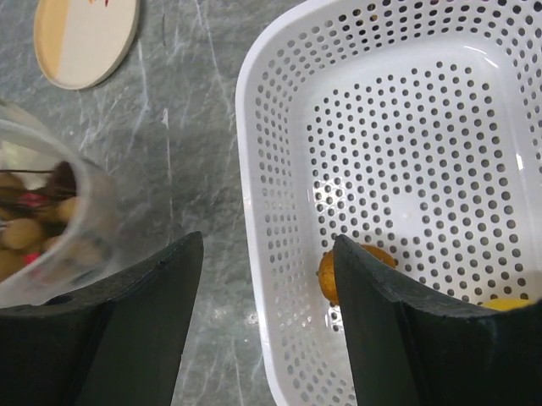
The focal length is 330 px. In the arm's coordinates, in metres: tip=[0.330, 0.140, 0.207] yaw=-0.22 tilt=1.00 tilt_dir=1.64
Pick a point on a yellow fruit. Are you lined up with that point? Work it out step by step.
Yellow fruit: pixel (326, 271)
Going straight down, the gripper lands at: (354, 231)
Gap right in the picture ≈ -0.015 m
Gap up in the picture ≈ -0.032 m
Picture right, in the arm's axes = (cos(yaw), sin(yaw)) = (cos(-0.22), sin(-0.22)) = (0.976, -0.218)
Picture up, in the arm's axes = (-sin(yaw), cos(yaw)) = (0.218, 0.976)
Move = gap right · picture right + gap up · picture up = -0.015 · (0.976, -0.218) + (-0.032) · (0.218, 0.976) = (-0.022, -0.028) m
New position = tip + move = (0.330, 0.140) + (-0.022, -0.028) = (0.308, 0.112) m
Length of the move = √((-0.022)² + (-0.028)²) = 0.036 m
Lined up (within 0.02 m)? 0.036 ≥ 0.02, so no
